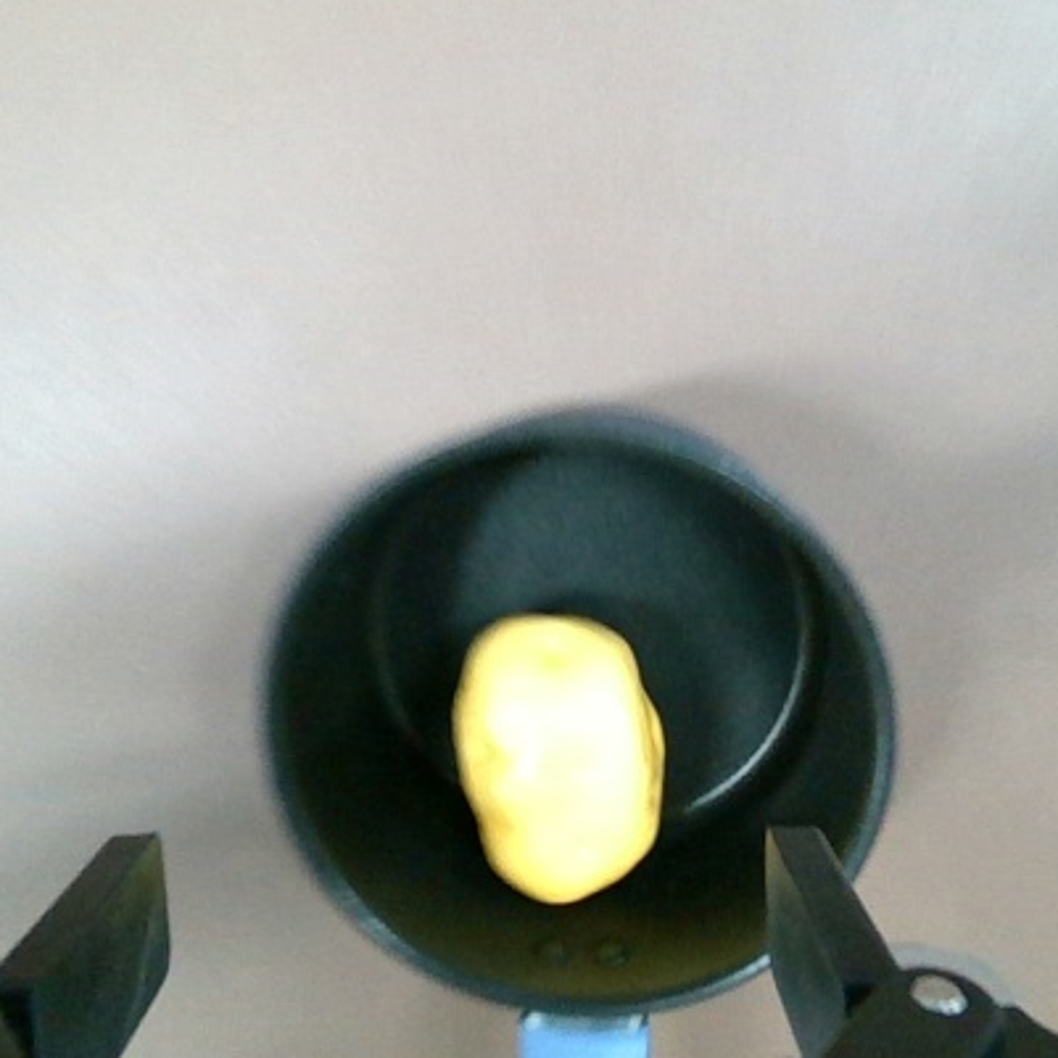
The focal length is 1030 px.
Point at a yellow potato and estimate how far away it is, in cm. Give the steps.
Pixel: (555, 718)
Edge pixels: (538, 616), (584, 894)
Apparent size = √((584 - 538)² + (894 - 616)²) = 282 px
Physical size ≈ 8.4 cm
Distance from the camera = focal length · physical size / apparent size = 1030 · 8.4 / 282 = 30.7 cm
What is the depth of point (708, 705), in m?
0.345
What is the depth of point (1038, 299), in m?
0.313
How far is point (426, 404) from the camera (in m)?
0.341
